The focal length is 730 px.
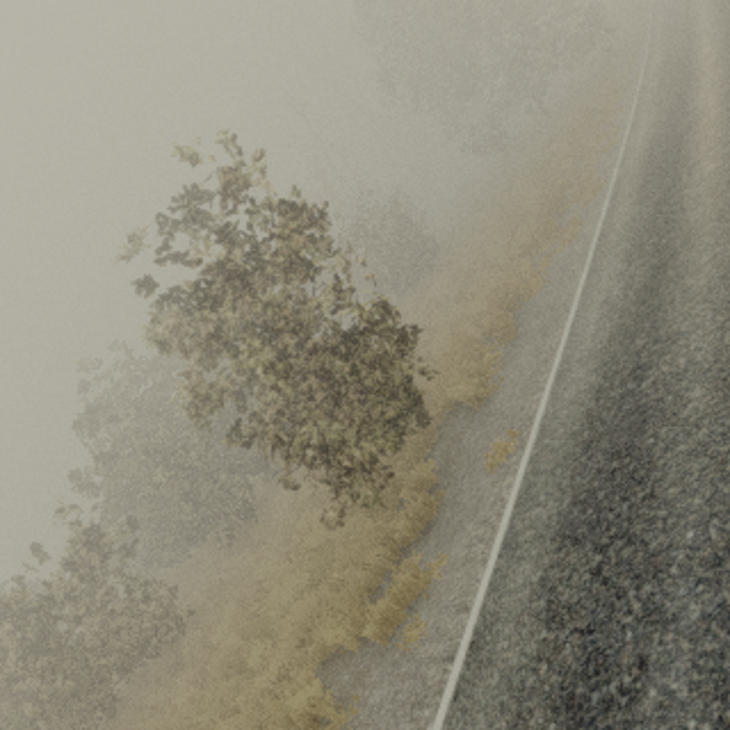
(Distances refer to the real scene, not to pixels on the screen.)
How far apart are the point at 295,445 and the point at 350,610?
95.0 inches

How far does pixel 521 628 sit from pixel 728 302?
4.22m

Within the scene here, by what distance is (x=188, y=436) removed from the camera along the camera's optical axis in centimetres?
1994

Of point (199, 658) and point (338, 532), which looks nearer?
point (338, 532)

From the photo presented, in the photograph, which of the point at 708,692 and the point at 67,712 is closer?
the point at 708,692

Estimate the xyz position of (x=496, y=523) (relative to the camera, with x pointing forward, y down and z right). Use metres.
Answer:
(8.85, 1.98, 1.62)

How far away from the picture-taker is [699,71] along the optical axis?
18.5 metres

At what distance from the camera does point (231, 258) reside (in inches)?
388

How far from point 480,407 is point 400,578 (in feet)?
15.1

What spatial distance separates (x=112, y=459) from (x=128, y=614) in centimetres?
650

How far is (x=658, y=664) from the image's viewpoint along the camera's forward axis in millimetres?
4734

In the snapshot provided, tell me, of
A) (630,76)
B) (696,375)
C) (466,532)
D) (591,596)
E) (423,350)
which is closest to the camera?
(591,596)

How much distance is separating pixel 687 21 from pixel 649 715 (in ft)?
93.8

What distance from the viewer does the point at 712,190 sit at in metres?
11.0

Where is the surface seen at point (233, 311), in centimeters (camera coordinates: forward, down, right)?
(1006, -69, -177)

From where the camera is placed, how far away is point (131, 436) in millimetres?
22698

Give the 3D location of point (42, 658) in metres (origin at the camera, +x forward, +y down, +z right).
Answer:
(14.48, 5.91, -6.45)

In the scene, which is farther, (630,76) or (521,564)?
(630,76)

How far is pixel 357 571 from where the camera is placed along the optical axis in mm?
10947

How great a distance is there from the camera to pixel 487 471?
1047cm

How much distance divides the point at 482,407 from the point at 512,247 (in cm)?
857

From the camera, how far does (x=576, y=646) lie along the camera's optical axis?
5580 millimetres

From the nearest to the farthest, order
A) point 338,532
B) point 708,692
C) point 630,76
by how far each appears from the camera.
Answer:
point 708,692 → point 338,532 → point 630,76
